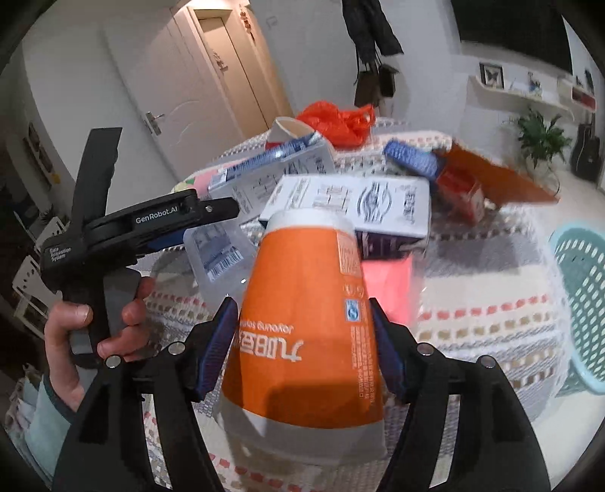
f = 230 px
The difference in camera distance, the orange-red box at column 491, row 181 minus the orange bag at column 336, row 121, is -0.169 m.
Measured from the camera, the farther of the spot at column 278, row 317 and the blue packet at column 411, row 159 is the blue packet at column 411, row 159.
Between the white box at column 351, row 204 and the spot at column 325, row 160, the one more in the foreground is the white box at column 351, row 204.
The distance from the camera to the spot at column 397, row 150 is 0.168 m.
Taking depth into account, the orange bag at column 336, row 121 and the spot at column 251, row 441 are 0.328 m apart.
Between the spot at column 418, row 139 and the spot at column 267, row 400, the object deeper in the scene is the spot at column 418, row 139.
